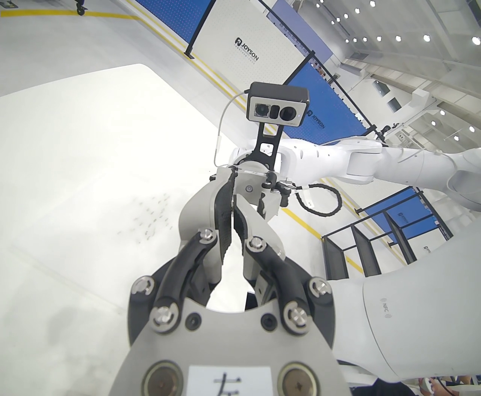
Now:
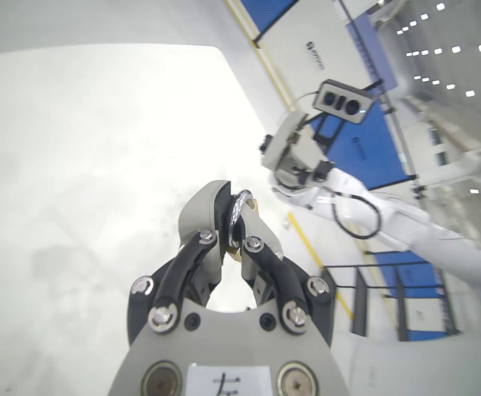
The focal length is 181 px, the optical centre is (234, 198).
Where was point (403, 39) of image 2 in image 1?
[323, 10]
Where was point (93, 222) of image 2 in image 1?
[59, 248]
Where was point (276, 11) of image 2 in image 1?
[197, 19]
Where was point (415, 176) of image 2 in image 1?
[374, 126]
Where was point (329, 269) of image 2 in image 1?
[328, 237]
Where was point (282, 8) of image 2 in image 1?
[202, 15]
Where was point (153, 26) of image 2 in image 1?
[82, 67]
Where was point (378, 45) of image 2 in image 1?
[301, 23]
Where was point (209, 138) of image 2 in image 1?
[158, 144]
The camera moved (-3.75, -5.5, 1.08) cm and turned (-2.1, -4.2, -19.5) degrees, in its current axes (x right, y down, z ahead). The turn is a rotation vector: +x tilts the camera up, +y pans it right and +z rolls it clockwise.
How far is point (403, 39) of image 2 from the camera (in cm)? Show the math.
In image 1: (323, 10)
Lens distortion: too large to triangulate
Estimated depth ≈ 364.0 cm
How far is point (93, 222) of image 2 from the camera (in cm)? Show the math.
In image 1: (59, 248)
Lens distortion: too large to triangulate
Estimated depth ≈ 24.0 cm
